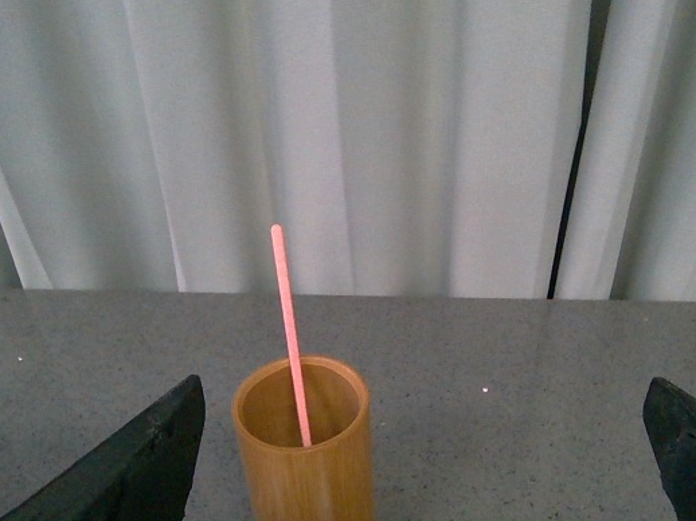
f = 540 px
Q: From where the camera stands, is the spot at pixel [550, 32] or the spot at pixel [124, 155] closer?
A: the spot at pixel [550, 32]
Q: What is the depth value of the spot at pixel [534, 294]?
A: 644 mm
Q: Of the spot at pixel [513, 454] and the spot at pixel [222, 368], which one is farther from the camera?
A: the spot at pixel [222, 368]
Q: Am I right that the spot at pixel [507, 130] is closer to the camera than the spot at pixel [219, 279], or not? (Y/N)
A: Y
